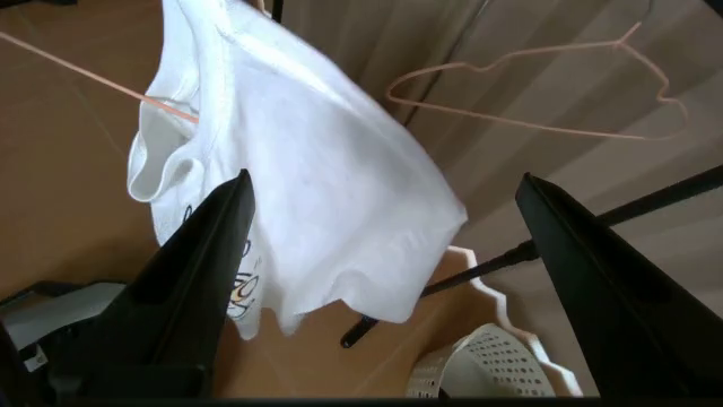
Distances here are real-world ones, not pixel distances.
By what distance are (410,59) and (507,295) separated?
0.962 m

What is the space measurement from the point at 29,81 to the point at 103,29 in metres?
0.386

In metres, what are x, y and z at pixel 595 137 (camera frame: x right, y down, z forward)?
(0.534, -0.157, 0.818)

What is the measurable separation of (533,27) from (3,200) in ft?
5.019

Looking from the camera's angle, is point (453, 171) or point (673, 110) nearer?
point (673, 110)

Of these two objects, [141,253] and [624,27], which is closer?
[624,27]

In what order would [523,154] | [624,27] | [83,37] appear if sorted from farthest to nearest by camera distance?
[83,37] > [523,154] > [624,27]

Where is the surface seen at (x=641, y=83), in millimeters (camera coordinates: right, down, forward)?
(544, -240, 695)

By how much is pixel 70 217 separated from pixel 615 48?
4.926ft

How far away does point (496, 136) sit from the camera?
103.7 cm

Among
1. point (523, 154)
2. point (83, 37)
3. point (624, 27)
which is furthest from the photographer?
point (83, 37)

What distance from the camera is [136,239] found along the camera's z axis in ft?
3.778

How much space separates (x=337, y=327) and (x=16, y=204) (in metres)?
1.077

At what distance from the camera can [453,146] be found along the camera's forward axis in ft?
3.914

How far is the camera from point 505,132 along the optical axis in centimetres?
100.6

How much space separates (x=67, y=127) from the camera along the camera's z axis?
1199 millimetres

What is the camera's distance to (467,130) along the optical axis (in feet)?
3.634

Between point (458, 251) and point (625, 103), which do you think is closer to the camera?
point (625, 103)

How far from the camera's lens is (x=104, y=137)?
1.227m

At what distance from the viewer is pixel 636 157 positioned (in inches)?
30.55

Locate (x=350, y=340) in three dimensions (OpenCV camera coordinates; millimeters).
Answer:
(-37, 471, 1269)

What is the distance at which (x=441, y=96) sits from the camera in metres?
1.106

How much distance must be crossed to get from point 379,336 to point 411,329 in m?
0.130
